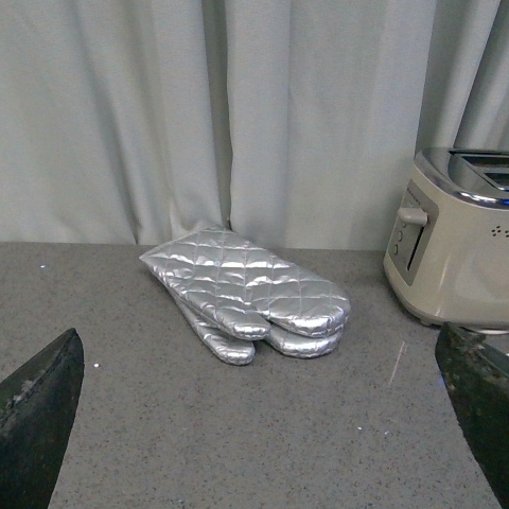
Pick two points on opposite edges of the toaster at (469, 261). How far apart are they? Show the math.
Actual size ≈ 21.8 cm
Edges: (469, 151), (469, 327)
Size in pixels = 327 - 151 = 176 px
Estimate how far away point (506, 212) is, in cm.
42.2
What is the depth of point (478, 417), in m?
0.084
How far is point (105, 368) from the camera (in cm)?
46.2
